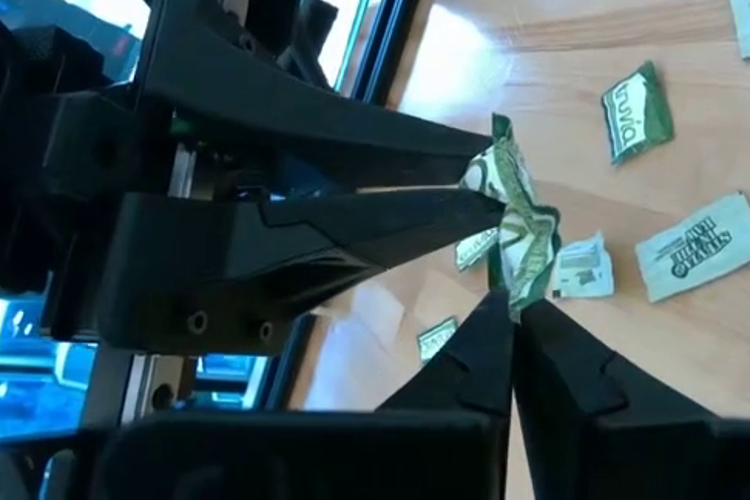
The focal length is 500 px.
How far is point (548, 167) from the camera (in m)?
0.342
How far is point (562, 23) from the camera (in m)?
0.367
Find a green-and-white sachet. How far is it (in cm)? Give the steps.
Location: (709, 246)
Edges: (684, 221), (713, 279)
Size in pixels = sqrt((713 - 684)^2 + (279 - 221)^2) = 65 px
Real size: about 3.2 cm
Depth = focal length * real size / size in pixels = 500 * 3.2 / 65 = 24.6 cm
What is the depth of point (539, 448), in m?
0.081
